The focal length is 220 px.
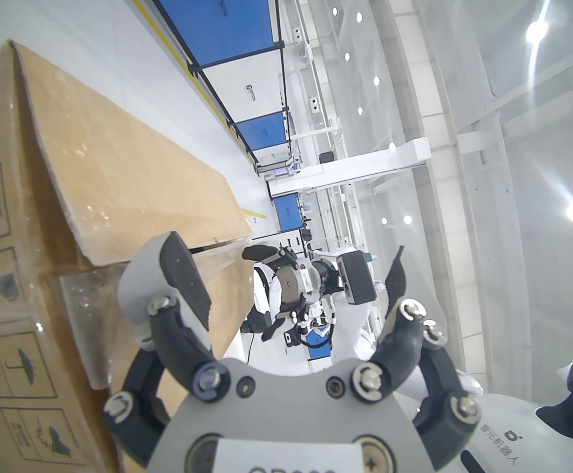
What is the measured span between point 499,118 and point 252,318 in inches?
238.01

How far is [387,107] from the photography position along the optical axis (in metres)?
6.201

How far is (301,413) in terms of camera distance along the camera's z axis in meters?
0.054

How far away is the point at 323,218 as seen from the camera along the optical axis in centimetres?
846.7

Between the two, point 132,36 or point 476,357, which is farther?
point 476,357

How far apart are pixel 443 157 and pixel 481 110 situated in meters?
1.330

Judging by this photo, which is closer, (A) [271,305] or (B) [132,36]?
(B) [132,36]

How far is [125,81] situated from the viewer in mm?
1282

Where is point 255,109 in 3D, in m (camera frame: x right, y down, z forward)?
(-0.611, -2.123, 3.513)

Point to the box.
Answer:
(111, 169)

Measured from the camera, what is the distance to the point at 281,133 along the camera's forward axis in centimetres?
444.4

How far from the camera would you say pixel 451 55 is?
4524 mm

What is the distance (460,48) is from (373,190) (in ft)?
14.136

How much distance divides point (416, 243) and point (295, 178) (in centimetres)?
427.5

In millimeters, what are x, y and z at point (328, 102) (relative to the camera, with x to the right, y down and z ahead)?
(1165, -4335, 6767)

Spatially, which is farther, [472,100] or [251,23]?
[472,100]

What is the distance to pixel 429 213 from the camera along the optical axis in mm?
6079

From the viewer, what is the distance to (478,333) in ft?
17.501
